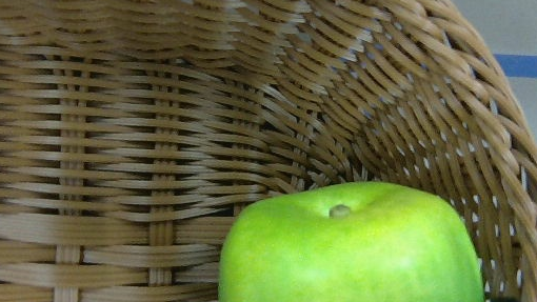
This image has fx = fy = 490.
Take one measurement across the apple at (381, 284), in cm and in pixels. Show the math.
Actual span ≈ 7.8 cm
Edges: (219, 284), (481, 284)
Span in pixels = 481 − 219 = 262 px
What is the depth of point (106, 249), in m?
0.185
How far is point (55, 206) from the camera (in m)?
0.181
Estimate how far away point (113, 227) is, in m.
0.185
